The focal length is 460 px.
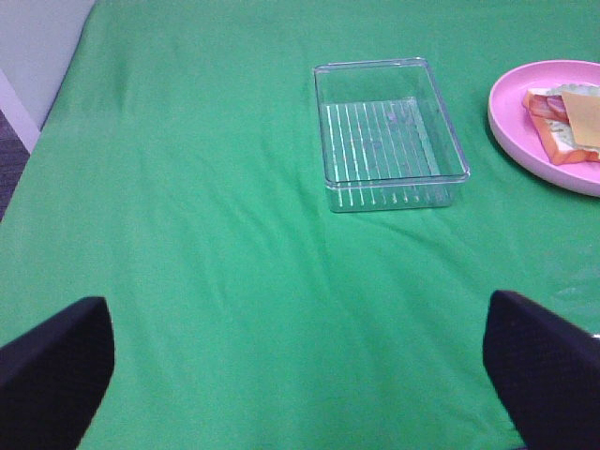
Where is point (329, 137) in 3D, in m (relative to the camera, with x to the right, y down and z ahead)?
(0.036, -0.077, 0.529)

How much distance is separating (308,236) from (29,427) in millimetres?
361

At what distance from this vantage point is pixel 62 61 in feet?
2.057

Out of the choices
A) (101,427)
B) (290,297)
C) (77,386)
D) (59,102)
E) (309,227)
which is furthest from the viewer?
(59,102)

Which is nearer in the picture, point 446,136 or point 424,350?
point 424,350

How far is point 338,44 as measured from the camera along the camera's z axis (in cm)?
65.0

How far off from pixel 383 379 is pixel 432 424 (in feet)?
0.145

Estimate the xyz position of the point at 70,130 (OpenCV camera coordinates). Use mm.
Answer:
(-270, -88, 555)

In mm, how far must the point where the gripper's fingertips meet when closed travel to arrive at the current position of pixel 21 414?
62

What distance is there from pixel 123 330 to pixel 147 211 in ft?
0.419

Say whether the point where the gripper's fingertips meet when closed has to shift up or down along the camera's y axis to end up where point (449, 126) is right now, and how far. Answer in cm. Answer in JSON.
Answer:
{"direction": "up", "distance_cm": 11.1}

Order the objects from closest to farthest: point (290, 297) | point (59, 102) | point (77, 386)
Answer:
point (77, 386)
point (290, 297)
point (59, 102)

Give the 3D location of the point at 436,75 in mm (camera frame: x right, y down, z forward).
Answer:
(177, -165, 596)

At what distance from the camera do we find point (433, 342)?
1.221 ft

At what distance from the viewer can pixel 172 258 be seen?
433 mm

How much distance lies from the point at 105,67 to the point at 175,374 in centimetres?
45.2

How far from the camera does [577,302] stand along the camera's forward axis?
0.390m

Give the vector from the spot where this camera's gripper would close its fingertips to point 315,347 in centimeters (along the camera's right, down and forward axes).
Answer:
(1.4, 8.3, 25.2)

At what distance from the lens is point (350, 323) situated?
384 mm

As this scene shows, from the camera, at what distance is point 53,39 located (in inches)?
24.06

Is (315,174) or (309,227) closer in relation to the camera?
(309,227)

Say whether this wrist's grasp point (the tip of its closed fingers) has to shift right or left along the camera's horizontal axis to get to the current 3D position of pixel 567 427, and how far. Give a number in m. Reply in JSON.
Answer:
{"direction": "right", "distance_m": 0.052}

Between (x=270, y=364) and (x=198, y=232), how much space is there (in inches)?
5.95

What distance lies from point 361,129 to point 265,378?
299 millimetres

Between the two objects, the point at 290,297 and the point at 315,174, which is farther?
the point at 315,174

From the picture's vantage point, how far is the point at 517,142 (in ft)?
1.663

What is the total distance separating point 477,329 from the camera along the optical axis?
378mm
